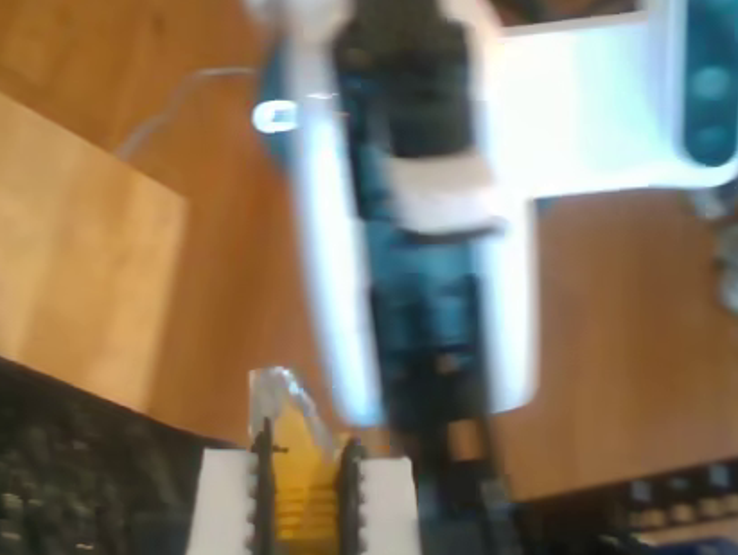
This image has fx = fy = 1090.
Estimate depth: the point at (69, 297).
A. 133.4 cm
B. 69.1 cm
B.

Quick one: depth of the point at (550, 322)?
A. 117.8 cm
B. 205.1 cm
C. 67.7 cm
B.

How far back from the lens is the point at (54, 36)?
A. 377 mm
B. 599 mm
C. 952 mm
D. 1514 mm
D.

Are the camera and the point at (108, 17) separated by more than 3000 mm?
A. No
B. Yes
A.

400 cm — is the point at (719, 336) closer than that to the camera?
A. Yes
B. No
A.

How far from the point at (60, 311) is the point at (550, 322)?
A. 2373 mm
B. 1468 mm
B.

